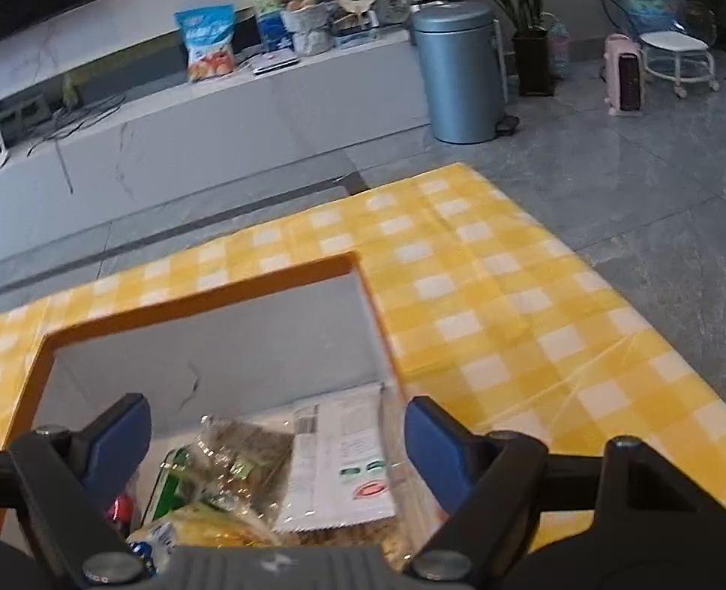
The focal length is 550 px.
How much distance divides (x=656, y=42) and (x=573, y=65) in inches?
16.70

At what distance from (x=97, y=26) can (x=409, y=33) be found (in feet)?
3.282

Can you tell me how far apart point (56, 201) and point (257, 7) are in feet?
2.966

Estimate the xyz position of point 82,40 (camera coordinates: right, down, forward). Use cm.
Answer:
(-89.4, -83.9, 154.0)

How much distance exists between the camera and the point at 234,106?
1575mm

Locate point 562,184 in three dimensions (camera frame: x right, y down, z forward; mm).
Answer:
(499, -265, 1320)

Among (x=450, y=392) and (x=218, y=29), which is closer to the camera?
(x=450, y=392)

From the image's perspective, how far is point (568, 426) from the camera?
1.088 feet

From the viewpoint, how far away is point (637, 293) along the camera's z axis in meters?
0.969

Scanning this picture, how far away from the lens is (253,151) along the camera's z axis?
1664mm

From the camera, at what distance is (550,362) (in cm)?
37.6

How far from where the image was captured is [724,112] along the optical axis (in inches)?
58.15

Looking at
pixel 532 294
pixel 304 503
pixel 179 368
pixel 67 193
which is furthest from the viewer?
pixel 67 193

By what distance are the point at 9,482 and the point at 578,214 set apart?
1272 millimetres

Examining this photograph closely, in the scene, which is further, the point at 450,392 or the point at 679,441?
the point at 450,392

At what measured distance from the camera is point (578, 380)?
1.175 ft

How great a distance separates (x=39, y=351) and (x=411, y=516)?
0.242m

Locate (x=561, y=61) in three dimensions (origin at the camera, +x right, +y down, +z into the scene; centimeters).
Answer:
(75.1, -83.5, 184.9)

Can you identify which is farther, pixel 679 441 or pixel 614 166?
pixel 614 166

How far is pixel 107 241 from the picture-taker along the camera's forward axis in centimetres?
156.8

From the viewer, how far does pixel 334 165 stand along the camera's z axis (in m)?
1.654

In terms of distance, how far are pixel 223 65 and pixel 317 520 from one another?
167.7cm

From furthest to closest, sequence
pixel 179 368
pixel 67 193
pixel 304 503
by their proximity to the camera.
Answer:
pixel 67 193 > pixel 179 368 > pixel 304 503
